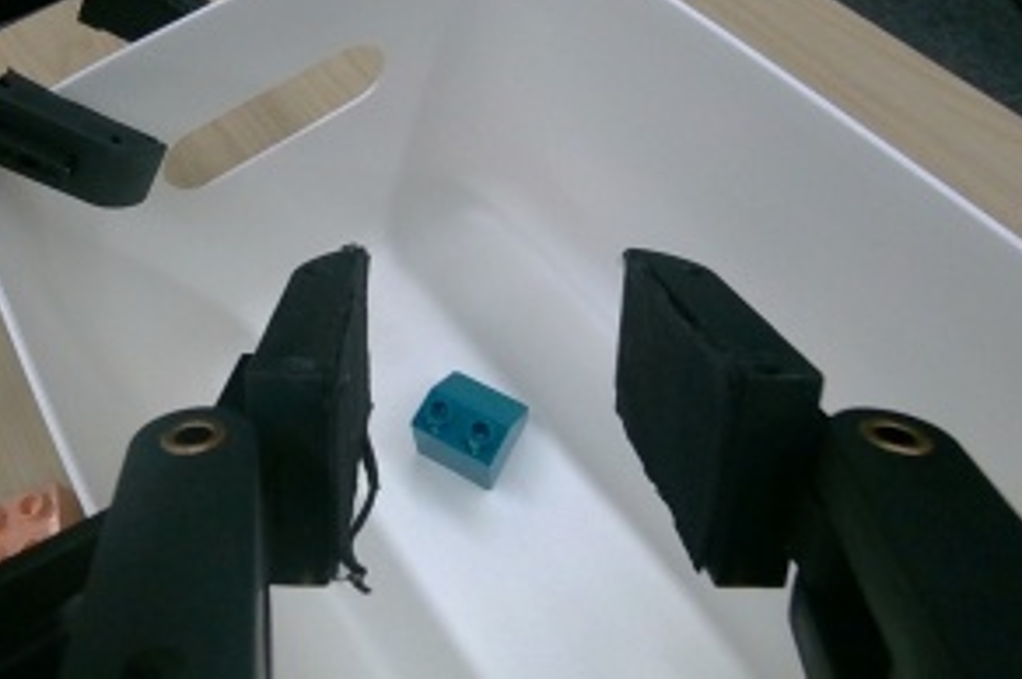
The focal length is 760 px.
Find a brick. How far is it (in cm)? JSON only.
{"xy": [470, 428], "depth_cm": 26.1}
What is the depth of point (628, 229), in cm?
27.8
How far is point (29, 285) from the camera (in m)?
0.19
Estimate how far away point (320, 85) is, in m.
0.40
